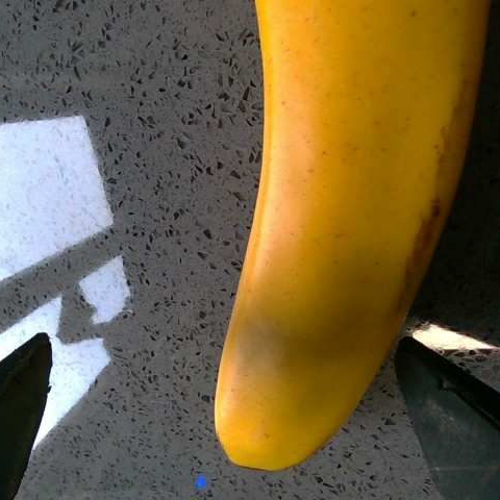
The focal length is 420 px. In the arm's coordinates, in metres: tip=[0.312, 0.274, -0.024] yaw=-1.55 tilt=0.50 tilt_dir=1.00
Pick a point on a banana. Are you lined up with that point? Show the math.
Banana: at (347, 209)
Where the gripper would land: (222, 347)
Error right in the image ≈ 0.025 m
Error up in the image ≈ 0.036 m
Image right, in the arm's axes = (cos(yaw), sin(yaw)) = (cos(-1.55), sin(-1.55)) = (0.021, -1.000)
Image up, in the arm's axes = (-sin(yaw), cos(yaw)) = (1.000, 0.021)
Move = error right × image right + error up × image up = 0.025 × (0.021, -1.000) + 0.036 × (1.000, 0.021) = (0.037, -0.024) m
New position = tip + move = (0.312, 0.274) + (0.037, -0.024) = (0.349, 0.250) m
Distance to move = √(0.037² + (-0.024)²) = 0.044 m
Lined up (within 0.02 m)? 0.044 ≥ 0.02, so no
